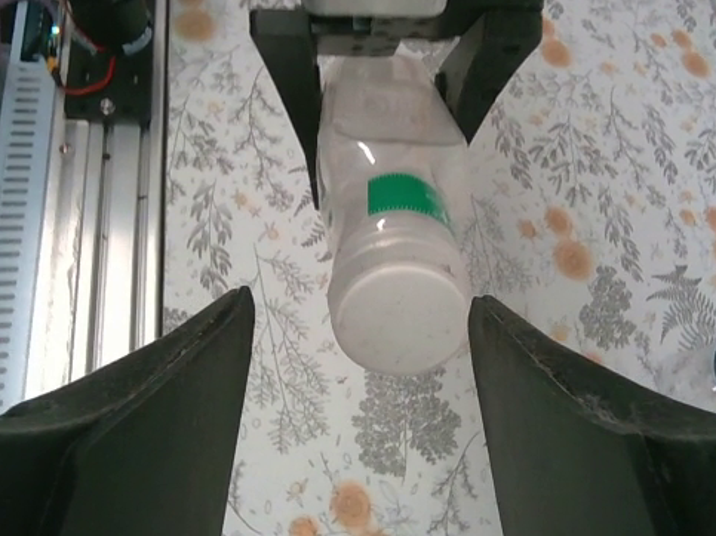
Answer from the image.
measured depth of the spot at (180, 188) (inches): 19.7
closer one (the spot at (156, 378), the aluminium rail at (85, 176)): spot at (156, 378)
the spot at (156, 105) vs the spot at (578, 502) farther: spot at (156, 105)
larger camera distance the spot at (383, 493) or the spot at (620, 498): spot at (383, 493)
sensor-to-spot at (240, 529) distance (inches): 16.7
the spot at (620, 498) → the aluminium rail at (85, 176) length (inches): 19.9
